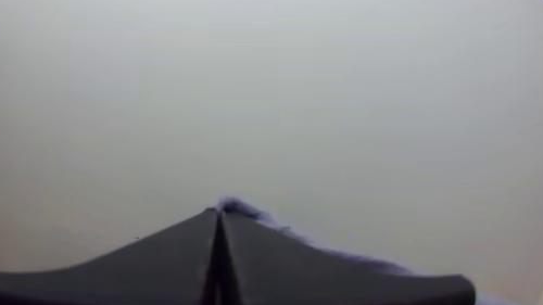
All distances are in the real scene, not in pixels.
distance from the spot at pixel x=178, y=24 to the spot at pixel x=383, y=18 is roughly 45 centimeters
Going straight from the spot at pixel x=531, y=174 to the spot at pixel x=121, y=228 covers 108 centimeters.
The range from the camera to the spot at pixel x=49, y=177 is 71 centimeters.
